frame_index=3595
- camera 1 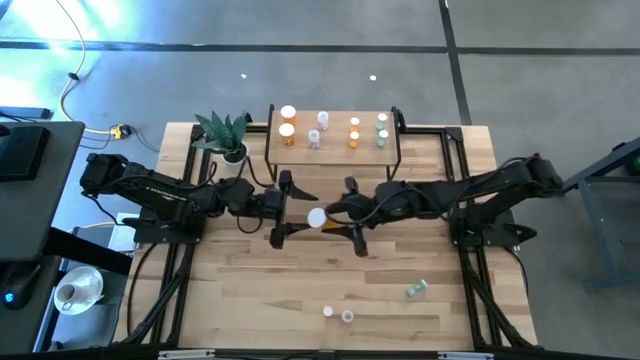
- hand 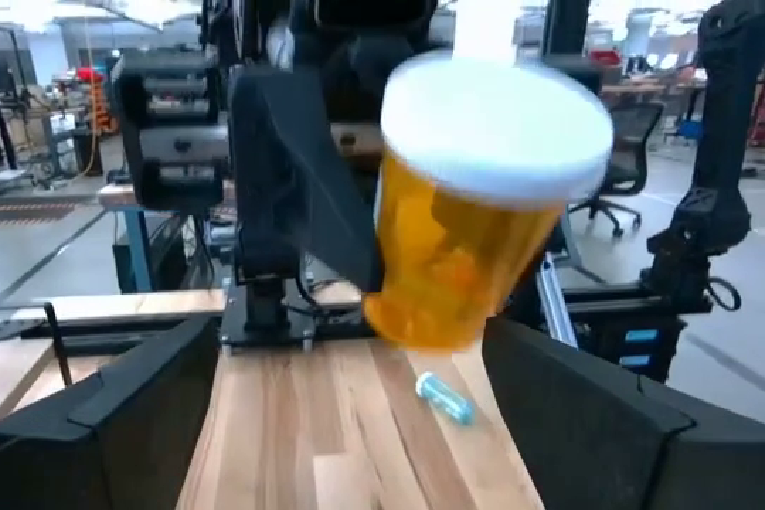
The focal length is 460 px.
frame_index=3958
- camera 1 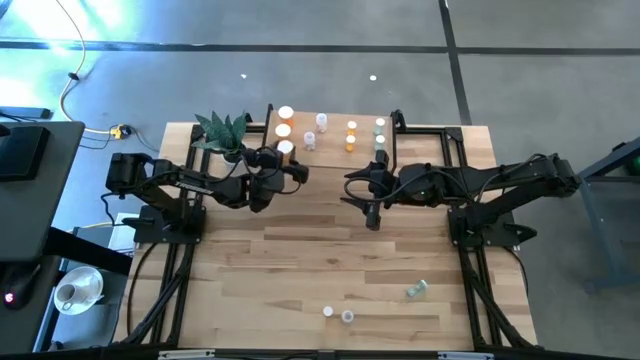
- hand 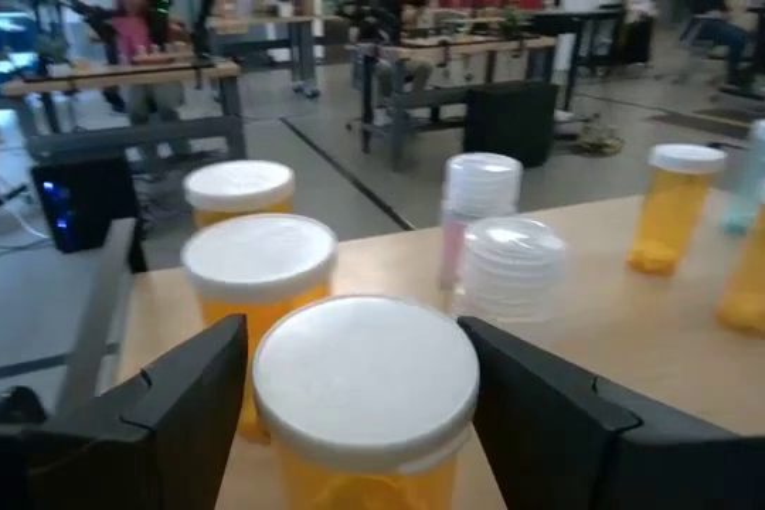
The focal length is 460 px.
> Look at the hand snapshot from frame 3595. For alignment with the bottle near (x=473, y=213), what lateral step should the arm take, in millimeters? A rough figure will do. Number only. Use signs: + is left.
-19
